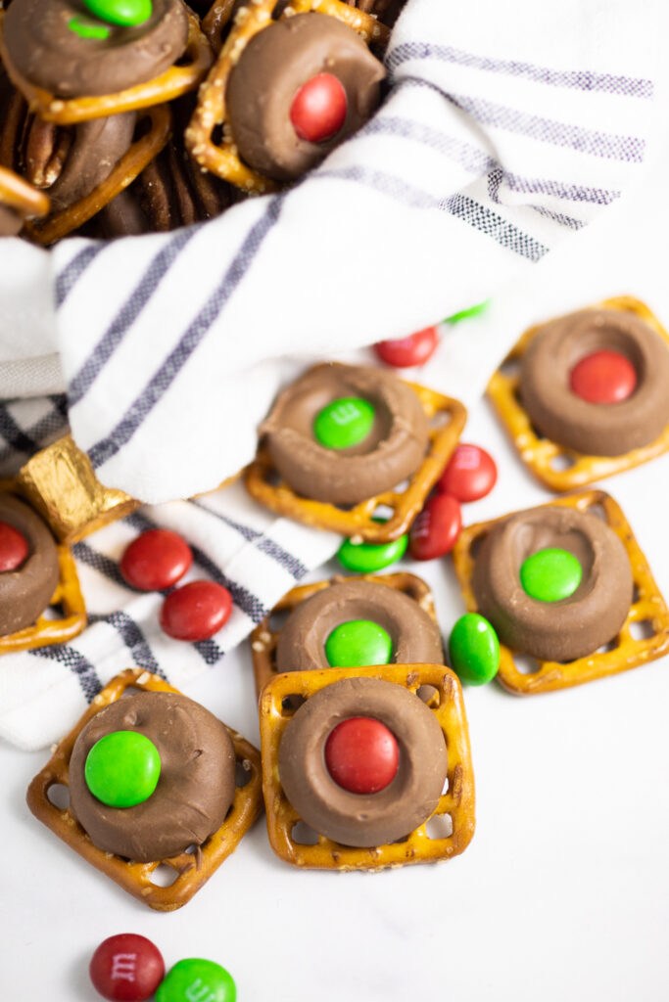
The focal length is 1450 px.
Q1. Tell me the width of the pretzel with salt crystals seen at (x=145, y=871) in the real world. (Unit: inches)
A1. 1.3 in

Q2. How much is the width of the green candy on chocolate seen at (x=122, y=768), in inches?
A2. 0.5 in

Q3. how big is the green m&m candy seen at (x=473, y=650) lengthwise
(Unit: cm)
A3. 1.3 cm

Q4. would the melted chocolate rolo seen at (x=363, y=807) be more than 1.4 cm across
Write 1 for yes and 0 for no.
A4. 1

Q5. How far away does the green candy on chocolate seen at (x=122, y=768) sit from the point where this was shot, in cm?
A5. 24.1 cm

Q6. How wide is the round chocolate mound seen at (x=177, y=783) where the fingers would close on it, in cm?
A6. 2.8 cm

